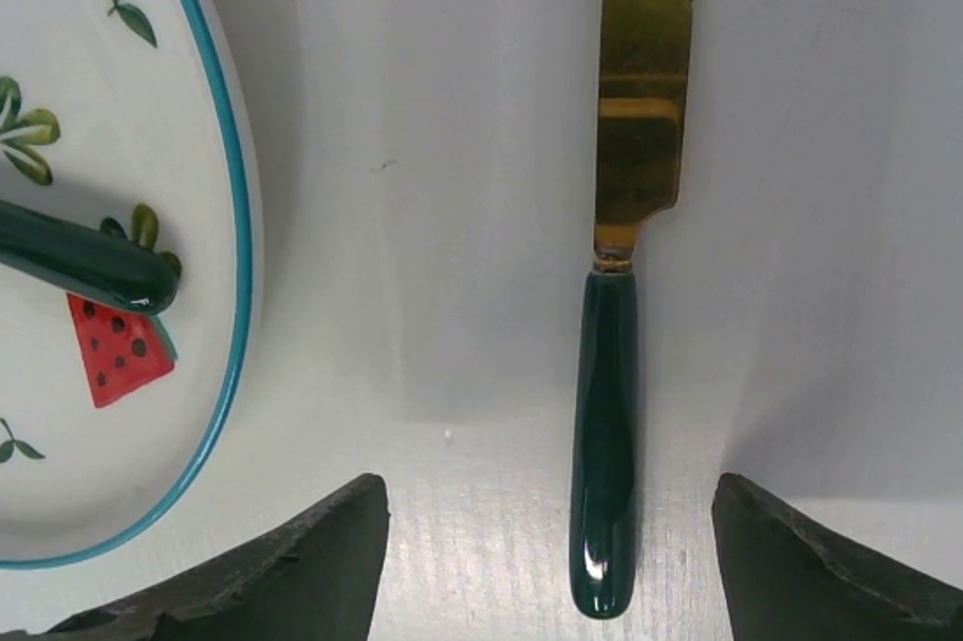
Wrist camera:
For the longest reach from an image edge to the gold-bladed knife near [646, 23], should the arm enter from the right or left edge?
Answer: Left
Sweeping your eyes across from the right edge, would the gold-bladed knife near [646, 23] be seen after or before the midpoint?
Answer: Before
When the plate near [118, 104] is dragged toward the photo's centre, which side of it trails, left or right?
Answer: Left
